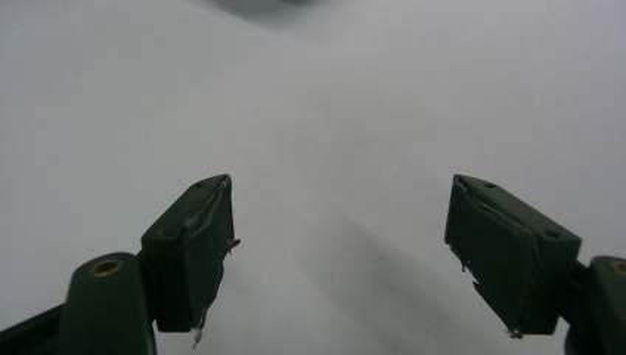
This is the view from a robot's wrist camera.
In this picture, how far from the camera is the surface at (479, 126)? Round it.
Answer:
roughly 0.17 meters
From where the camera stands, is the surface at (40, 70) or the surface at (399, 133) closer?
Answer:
the surface at (399, 133)
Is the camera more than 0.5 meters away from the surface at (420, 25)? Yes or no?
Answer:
no
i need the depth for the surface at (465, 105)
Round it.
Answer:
roughly 0.18 meters
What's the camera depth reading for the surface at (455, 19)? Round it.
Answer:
roughly 0.21 meters
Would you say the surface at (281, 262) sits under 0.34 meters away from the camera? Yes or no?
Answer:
yes
